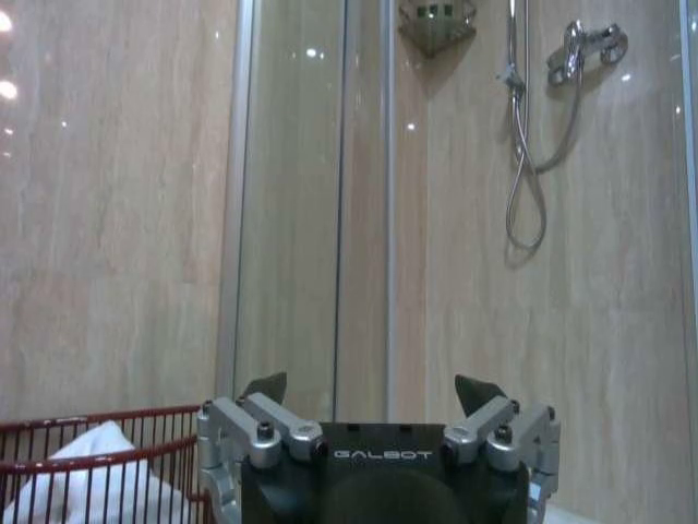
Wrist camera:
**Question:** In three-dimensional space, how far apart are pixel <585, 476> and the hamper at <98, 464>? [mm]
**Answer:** Between pixel <585, 476> and the hamper at <98, 464>, the distance is 1141 mm.

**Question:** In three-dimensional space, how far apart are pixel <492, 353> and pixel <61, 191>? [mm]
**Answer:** The distance of pixel <492, 353> from pixel <61, 191> is about 1188 mm.

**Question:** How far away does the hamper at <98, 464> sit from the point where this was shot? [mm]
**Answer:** Relative to the camera, the hamper at <98, 464> sits at a depth of 455 mm.

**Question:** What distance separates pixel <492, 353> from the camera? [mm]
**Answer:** Measured from the camera, pixel <492, 353> is 1196 mm away.

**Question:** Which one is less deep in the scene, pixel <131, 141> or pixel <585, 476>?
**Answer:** Of pixel <131, 141> and pixel <585, 476>, the shallower in depth is pixel <131, 141>.

